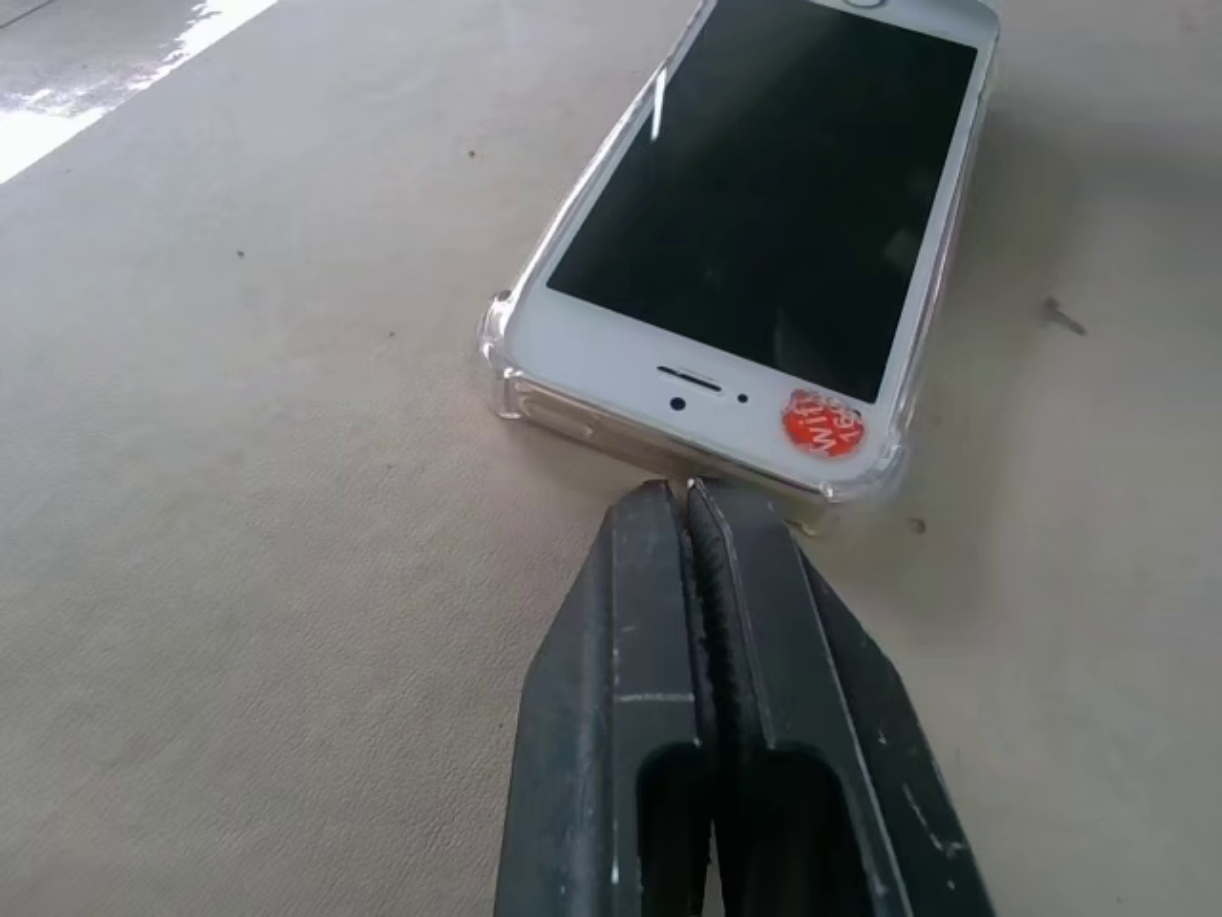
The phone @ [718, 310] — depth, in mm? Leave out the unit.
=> 111
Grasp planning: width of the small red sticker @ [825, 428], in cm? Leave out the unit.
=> 1.1
